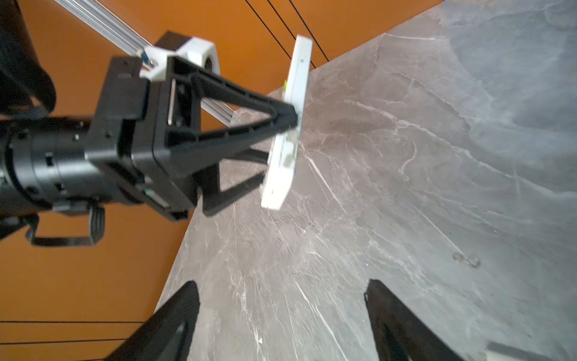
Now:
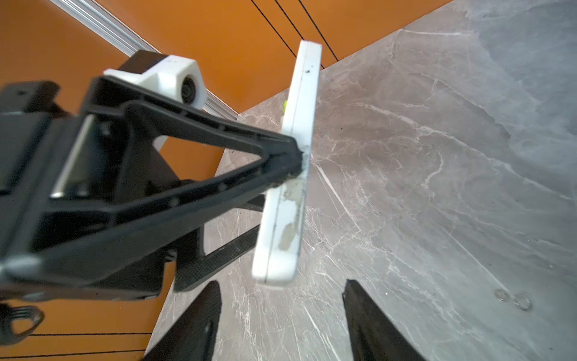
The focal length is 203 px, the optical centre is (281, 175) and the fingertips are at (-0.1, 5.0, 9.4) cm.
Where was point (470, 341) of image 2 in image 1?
[432, 296]
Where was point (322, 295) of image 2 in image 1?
[312, 271]
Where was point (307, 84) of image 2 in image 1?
[301, 70]
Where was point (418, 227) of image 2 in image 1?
[394, 207]
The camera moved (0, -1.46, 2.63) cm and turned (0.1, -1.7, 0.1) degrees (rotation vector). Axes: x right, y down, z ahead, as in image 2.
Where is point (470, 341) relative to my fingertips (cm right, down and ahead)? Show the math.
Match in image 1: (432, 296)
Lens distortion: small
With the camera's turn undone = (432, 296) rotated by (-0.1, 1.7, -0.1) degrees = (442, 299)
Shift in y = 299 − 341 = -42 px
Pixels from centre = 299 − 175 = 124 px
Depth = (focal length × move down − pixels from centre × move ahead) / shift = (203 × (-1.46) − 124 × 2.63) / (-42) = (-296.38 − 326.12) / (-42) = -622.5 / (-42) = 14.8 cm
Right of the camera ≈ 13.8 cm
Down from the camera ≈ 11.4 cm
Offset = (right, down, depth) − fingertips = (13.8, 11.4, 14.8) − (-0.1, 5.0, 9.4) = (13.9, 6.4, 5.4) cm
Between the fingers? no
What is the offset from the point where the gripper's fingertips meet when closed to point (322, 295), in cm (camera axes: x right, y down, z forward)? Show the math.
Match in image 1: (312, 271)
Lens distortion: small
With the camera's turn undone = (312, 271) rotated by (-0.1, 1.7, -0.1) degrees = (318, 272)
Shift in y = 272 − 295 = -23 px
Pixels from centre = 272 − 175 = 97 px
Depth = (focal length × move down − pixels from centre × move ahead) / shift = (203 × (-1.46) − 97 × 2.63) / (-23) = (-296.38 − 255.11) / (-23) = -551.49 / (-23) = 24.0 cm
Right of the camera ≈ 4.8 cm
Down from the camera ≈ 13.3 cm
Offset = (right, down, depth) − fingertips = (4.8, 13.3, 24.0) − (-0.1, 5.0, 9.4) = (4.9, 8.3, 14.6) cm
Between the fingers? no
